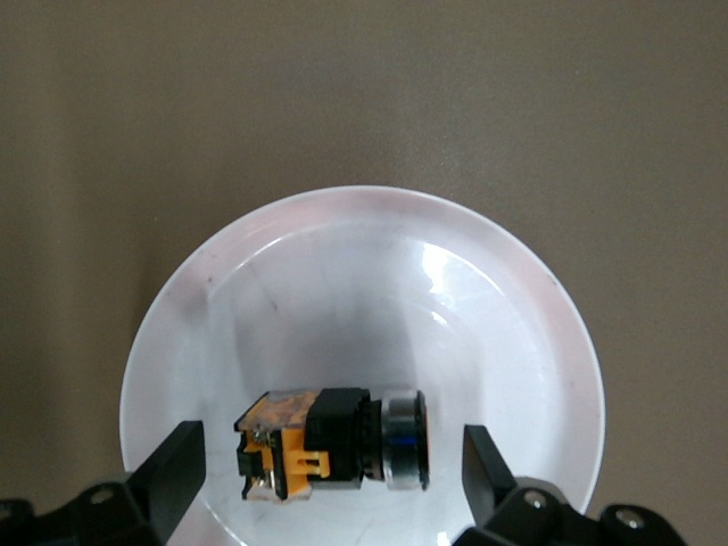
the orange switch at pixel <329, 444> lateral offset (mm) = 2 to the left
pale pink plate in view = Yep.
